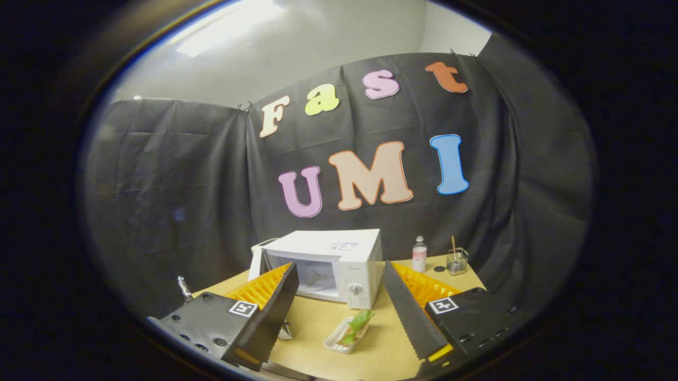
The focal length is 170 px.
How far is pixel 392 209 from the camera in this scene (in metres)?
0.79

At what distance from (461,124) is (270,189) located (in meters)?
1.19

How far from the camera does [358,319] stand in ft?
1.30

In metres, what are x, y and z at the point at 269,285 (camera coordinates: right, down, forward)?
(-0.053, 0.077, 0.102)

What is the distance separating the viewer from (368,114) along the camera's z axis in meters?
0.78

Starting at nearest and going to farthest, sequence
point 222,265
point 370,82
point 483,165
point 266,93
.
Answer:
point 483,165 < point 370,82 < point 222,265 < point 266,93

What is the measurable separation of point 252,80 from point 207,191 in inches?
47.30

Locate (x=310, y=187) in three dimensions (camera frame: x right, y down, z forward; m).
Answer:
(-0.161, -0.041, 0.931)

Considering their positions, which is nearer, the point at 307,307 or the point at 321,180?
the point at 307,307

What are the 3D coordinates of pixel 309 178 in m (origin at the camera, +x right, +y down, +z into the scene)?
(-0.167, -0.100, 0.928)

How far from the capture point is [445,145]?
2.174 ft

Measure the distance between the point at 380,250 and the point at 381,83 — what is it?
0.96 meters

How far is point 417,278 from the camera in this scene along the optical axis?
0.351 feet

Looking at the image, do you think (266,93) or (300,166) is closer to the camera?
(300,166)

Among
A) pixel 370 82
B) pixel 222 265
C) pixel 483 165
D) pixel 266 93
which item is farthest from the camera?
pixel 266 93

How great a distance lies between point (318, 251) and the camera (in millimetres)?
520

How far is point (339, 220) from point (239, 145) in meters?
0.98

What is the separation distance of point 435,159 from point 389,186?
27.1cm

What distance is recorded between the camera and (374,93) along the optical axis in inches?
29.95

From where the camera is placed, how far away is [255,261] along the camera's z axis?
53.1 cm

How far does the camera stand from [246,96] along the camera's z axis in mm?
1149

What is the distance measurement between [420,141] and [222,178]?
1.24 meters

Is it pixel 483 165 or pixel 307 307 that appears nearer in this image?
pixel 307 307
